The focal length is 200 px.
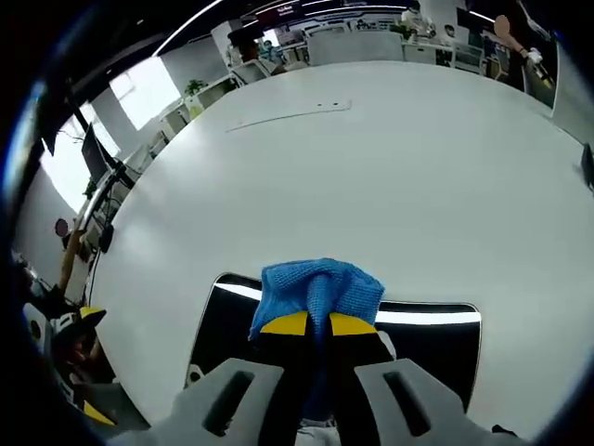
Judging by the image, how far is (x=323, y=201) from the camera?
0.196 m

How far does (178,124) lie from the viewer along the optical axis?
350.4cm

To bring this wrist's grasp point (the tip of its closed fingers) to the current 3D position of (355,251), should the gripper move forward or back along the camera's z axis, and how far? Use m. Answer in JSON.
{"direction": "forward", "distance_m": 0.029}

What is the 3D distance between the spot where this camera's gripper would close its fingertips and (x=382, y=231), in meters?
0.080

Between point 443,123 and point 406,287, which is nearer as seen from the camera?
point 406,287

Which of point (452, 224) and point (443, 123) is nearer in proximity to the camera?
point (452, 224)

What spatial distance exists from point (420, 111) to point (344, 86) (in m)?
0.231

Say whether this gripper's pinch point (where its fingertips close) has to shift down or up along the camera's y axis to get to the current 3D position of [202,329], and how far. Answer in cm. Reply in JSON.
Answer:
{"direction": "down", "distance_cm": 4.2}

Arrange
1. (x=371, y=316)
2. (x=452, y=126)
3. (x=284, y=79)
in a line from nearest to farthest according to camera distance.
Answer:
1. (x=371, y=316)
2. (x=452, y=126)
3. (x=284, y=79)

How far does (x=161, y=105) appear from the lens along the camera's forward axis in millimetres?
3100

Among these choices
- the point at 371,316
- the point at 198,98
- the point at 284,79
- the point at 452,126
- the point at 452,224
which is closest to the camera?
the point at 371,316

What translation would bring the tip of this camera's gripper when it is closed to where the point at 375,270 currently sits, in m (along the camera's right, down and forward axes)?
(0.042, -0.020, 0.015)

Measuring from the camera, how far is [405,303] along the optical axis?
0.118m

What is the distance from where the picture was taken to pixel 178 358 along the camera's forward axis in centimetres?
13.4

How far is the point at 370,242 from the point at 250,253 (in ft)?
0.371

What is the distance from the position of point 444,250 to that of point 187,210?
0.332 metres

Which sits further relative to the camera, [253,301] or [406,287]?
[253,301]

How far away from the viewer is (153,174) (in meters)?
0.450

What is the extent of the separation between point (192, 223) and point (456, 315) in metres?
0.310

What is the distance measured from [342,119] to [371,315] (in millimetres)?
297

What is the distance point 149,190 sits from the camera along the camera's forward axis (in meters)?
0.388

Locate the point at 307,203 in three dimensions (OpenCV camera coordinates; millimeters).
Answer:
(0, -24, 201)

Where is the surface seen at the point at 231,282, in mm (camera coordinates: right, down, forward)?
(-70, 53, 165)

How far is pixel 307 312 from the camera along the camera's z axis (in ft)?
0.343

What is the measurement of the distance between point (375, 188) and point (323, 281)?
12.2cm

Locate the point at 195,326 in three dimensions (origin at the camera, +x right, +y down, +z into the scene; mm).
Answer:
(-112, 101, 152)

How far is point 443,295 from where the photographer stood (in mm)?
113
